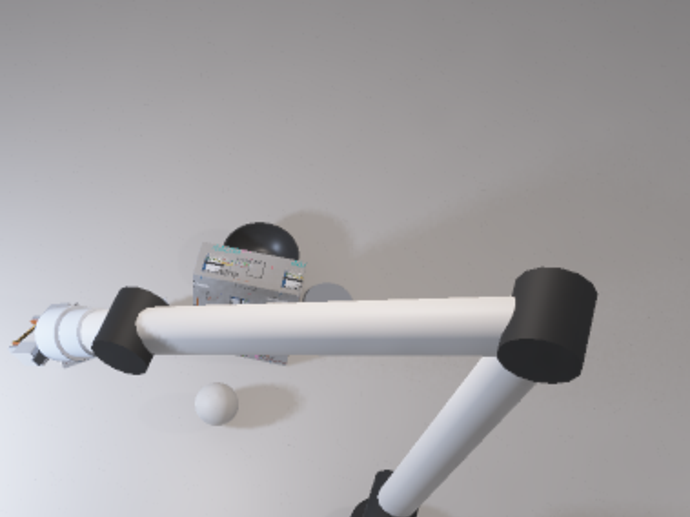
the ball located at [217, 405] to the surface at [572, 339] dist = 0.69 metres
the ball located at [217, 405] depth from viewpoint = 1.30 metres
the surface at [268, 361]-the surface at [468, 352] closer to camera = the surface at [468, 352]
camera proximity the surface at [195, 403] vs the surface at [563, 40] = the surface at [195, 403]
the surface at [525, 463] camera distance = 1.39 metres
